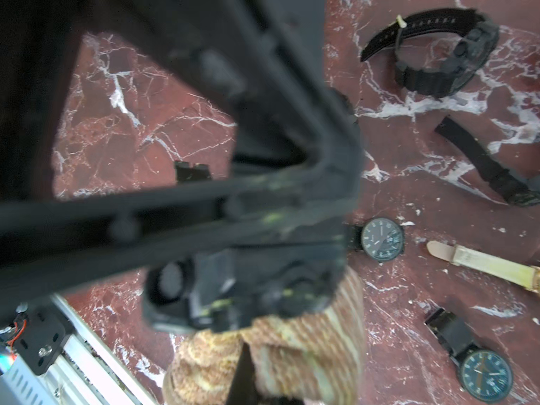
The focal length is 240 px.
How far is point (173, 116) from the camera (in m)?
0.309
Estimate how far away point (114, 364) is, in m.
0.291
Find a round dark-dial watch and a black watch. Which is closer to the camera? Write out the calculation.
Round dark-dial watch: at (377, 237), depth ≈ 22.8 cm
Black watch: at (485, 372), depth ≈ 20.2 cm
Compare the depths: 20.2 < 22.8
Answer: black watch
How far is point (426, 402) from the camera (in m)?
0.217
